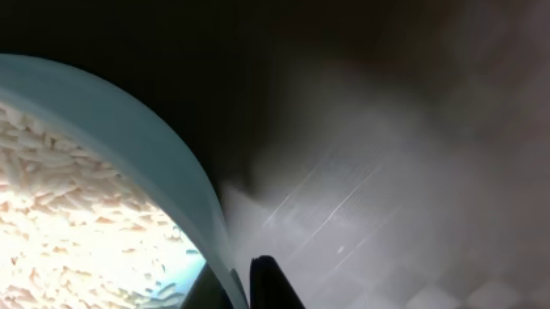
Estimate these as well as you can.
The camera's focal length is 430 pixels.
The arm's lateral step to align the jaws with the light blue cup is 1.5 inches left.
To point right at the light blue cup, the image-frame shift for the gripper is up.
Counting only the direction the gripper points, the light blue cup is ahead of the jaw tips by 0.3 inches.
